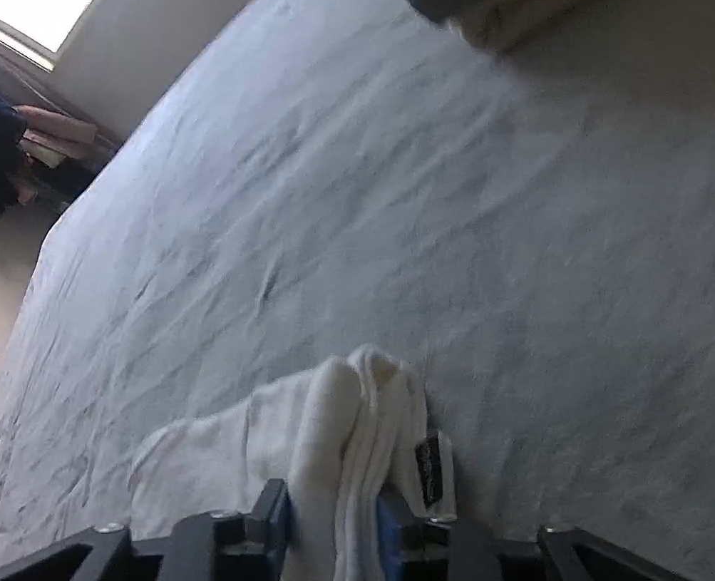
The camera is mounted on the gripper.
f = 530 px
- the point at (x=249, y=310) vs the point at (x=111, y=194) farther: The point at (x=111, y=194).
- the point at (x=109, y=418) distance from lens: 43.4 centimeters.
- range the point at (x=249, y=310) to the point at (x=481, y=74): 20.7 centimeters.
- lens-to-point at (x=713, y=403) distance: 12.3 centimeters.
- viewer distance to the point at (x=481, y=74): 29.4 centimeters.
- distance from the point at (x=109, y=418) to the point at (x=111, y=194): 82.1 centimeters.
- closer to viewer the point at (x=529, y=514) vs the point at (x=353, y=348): The point at (x=529, y=514).
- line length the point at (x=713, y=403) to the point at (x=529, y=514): 6.5 centimeters.
